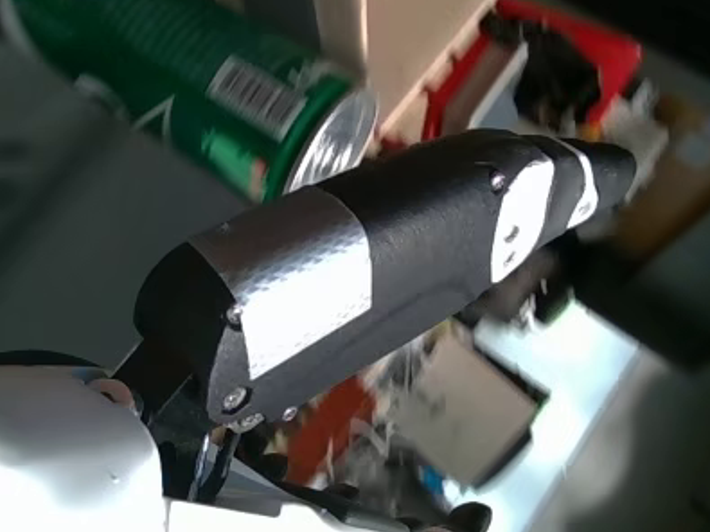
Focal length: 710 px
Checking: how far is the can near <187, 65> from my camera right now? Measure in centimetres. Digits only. 21.8
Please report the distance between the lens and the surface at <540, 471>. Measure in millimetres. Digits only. 4489
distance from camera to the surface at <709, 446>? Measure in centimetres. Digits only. 457.3
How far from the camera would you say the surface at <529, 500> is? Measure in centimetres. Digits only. 444.5
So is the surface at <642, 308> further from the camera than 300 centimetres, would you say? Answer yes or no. Yes
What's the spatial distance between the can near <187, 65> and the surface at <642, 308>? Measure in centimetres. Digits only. 490.0
